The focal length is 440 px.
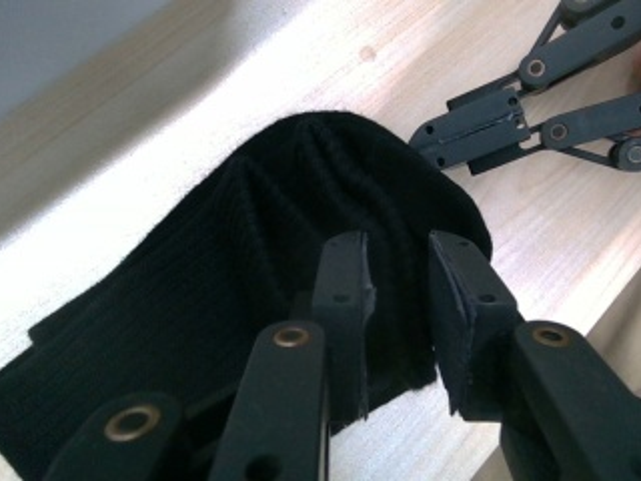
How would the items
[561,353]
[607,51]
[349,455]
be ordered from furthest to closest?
[349,455], [607,51], [561,353]

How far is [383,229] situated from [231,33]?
0.087 m

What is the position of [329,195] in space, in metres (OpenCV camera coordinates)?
(0.003, -0.014, 0.133)

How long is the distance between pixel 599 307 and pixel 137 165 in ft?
0.641

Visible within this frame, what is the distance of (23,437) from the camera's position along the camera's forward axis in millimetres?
113

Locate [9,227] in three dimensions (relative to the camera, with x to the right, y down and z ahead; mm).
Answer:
(-92, -4, 134)

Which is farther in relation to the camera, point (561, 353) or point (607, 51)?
point (607, 51)

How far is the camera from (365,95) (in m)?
0.162

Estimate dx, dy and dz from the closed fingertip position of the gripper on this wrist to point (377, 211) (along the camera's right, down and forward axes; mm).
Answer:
(-2, -15, 16)

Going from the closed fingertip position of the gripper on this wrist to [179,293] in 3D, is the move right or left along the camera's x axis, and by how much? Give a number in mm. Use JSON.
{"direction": "left", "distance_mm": 60}

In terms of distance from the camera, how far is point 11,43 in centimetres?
13.3

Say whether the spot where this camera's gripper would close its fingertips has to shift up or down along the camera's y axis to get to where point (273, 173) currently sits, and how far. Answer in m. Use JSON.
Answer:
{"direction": "up", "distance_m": 0.028}

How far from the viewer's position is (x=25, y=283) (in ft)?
0.442

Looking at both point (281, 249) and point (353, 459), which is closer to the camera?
point (281, 249)

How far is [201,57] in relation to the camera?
0.147 meters

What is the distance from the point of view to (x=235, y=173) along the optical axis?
0.456 feet

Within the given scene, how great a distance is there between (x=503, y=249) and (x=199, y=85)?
0.132 metres

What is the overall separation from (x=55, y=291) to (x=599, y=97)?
0.230 metres

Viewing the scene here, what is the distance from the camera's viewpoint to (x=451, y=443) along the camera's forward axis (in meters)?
0.169

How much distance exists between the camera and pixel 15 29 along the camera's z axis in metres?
0.134

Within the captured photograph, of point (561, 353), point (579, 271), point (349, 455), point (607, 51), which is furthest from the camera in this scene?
point (579, 271)

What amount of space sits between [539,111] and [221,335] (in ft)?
0.518

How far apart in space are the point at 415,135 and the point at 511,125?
0.100 ft

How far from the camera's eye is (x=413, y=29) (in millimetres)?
167

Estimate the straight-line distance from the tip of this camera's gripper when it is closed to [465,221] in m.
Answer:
0.031

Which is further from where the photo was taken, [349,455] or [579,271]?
[579,271]

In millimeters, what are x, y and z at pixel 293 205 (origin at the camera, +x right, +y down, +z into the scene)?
(-8, -11, 137)
